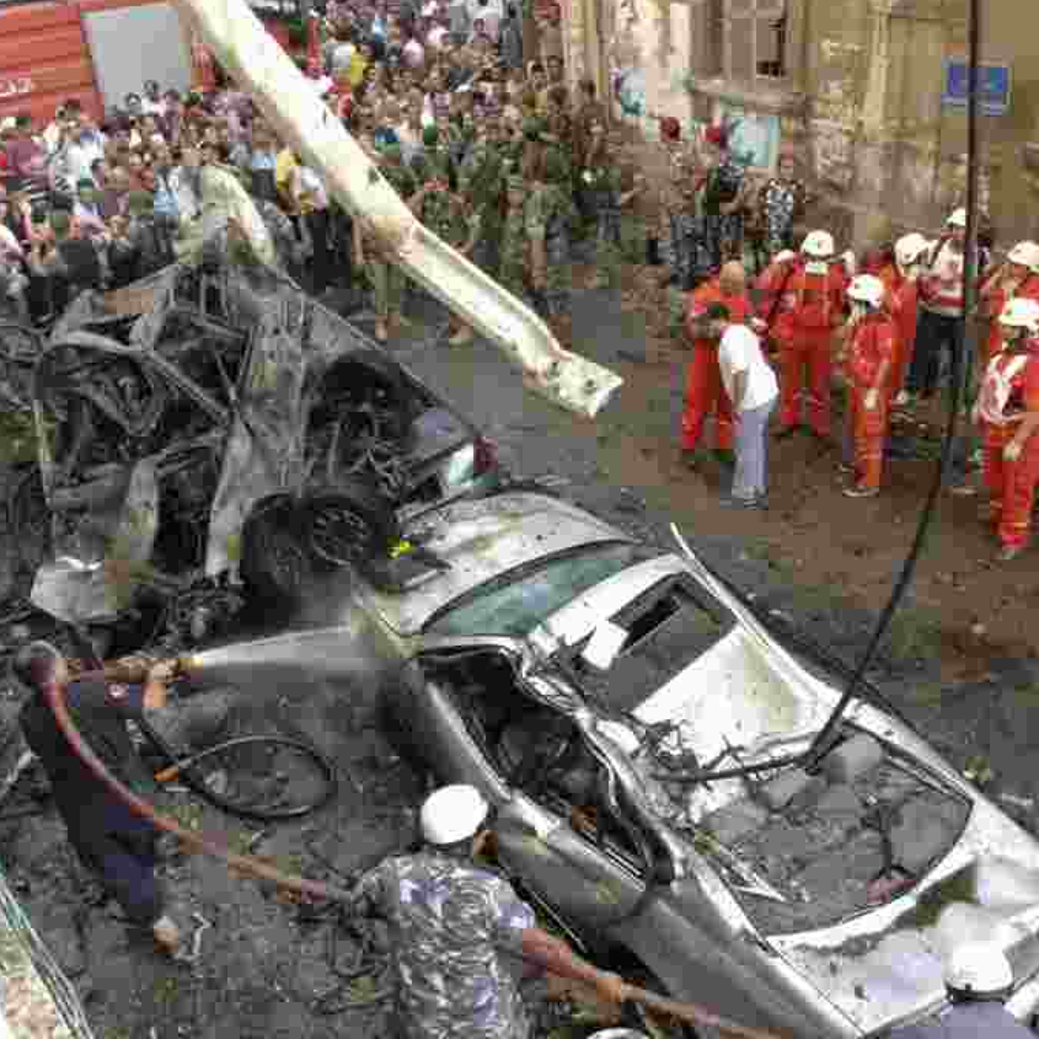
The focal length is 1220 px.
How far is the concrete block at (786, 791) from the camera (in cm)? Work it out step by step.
Endpoints: (765, 805), (810, 772)
Actual size ≈ 22.9 cm
Size in pixels = √((810 − 765)² + (805 − 772)²) = 56 px
Depth = focal length × actual size ÷ size in pixels = 1220 × 22.9 ÷ 56 = 498.9 cm
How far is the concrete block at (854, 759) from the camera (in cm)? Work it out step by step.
Endpoints: (824, 758), (883, 758)
Actual size ≈ 25.1 cm
Size in pixels = 883 − 824 = 59 px
Depth = focal length × actual size ÷ size in pixels = 1220 × 25.1 ÷ 59 = 519.0 cm
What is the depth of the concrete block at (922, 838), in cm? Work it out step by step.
Endpoints: (924, 795), (924, 870)
Actual size ≈ 30.1 cm
Size in pixels = 870 − 795 = 75 px
Depth = focal length × actual size ÷ size in pixels = 1220 × 30.1 ÷ 75 = 489.6 cm
